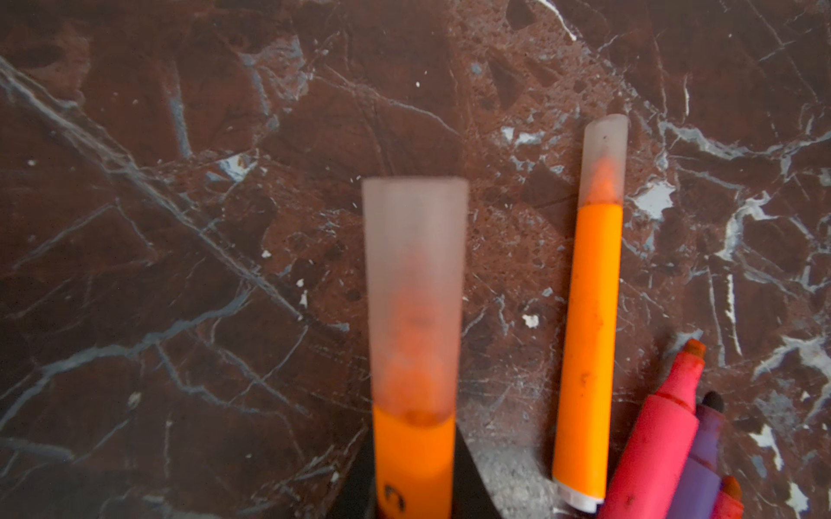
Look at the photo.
<question>Vertically, in the tool's frame, how far is it from the tool tip's line to the pale translucent cap at <604, 137>? Use centimeters. Answer in a sentence.</question>
<answer>Aligning the fingers with the pale translucent cap at <604, 137>, as seen in the wrist camera, takes a vertical move of 7.6 cm up.</answer>
<question>does the gripper need to shift right to line up with the orange pen at <581, 444>
Answer yes or no.</question>
<answer>yes</answer>
<question>Would you say the purple pen at <699, 483> is less than 20 cm from the gripper's fingertips? Answer yes or no.</question>
<answer>yes</answer>
<question>For the next grasp on the pale translucent cap at <604, 137>, shift left or shift right? Answer in a sentence.</question>
<answer>In the photo, the pale translucent cap at <604, 137> is found to the right of the gripper.</answer>
<question>Tell me the up/down offset of the orange pen at <581, 444> relative to the end effector's line of sight in the wrist image. Use centimeters. Answer in a sentence.</question>
<answer>The up/down offset of the orange pen at <581, 444> from the tool axis, in the tool frame, is 0.7 cm down.</answer>
